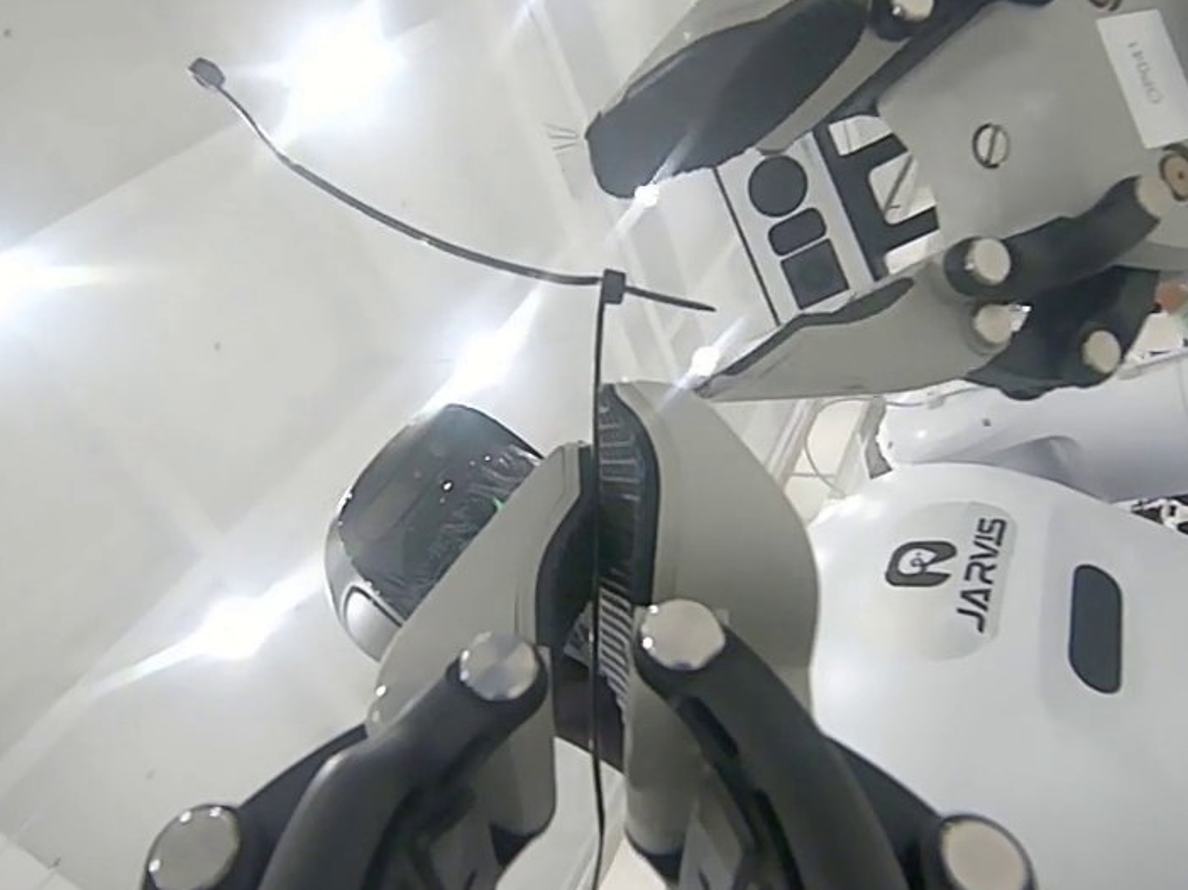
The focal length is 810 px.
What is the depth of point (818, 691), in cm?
38.0
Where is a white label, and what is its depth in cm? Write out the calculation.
Position in the image: (1138, 43)
Edges: (1125, 13), (1175, 141)
Apparent size = √((1175 - 1125)² + (141 - 13)²) = 137 px
True size ≈ 2.6 cm
Distance = focal length · true size / apparent size = 810 · 2.6 / 137 = 15.4 cm
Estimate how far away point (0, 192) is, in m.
3.484
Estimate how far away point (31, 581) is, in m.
3.559
